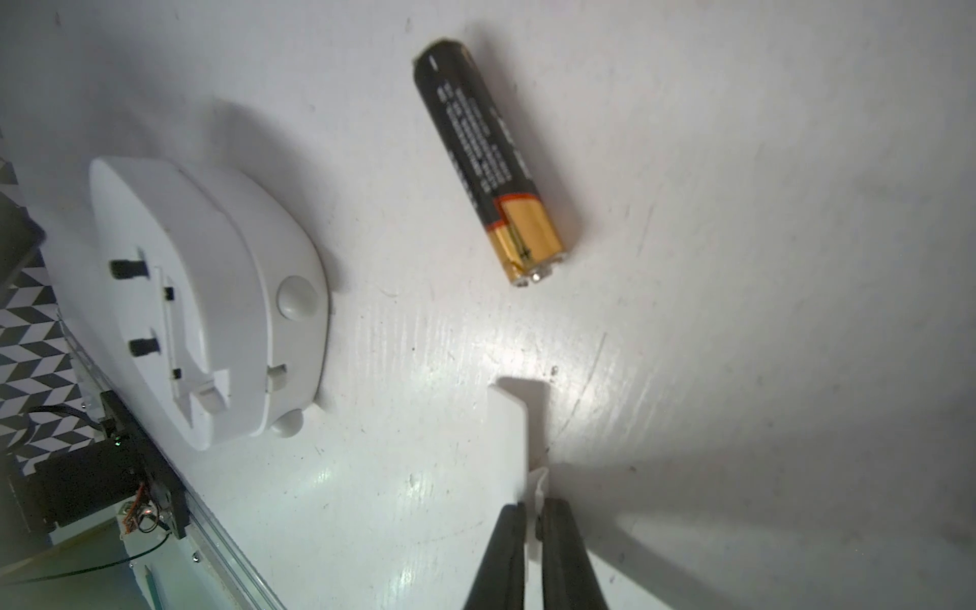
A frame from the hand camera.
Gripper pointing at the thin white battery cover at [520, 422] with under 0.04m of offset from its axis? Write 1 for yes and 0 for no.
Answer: 1
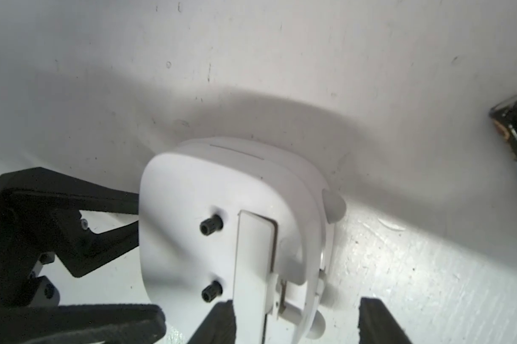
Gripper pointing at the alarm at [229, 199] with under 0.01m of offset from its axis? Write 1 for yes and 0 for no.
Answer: 0
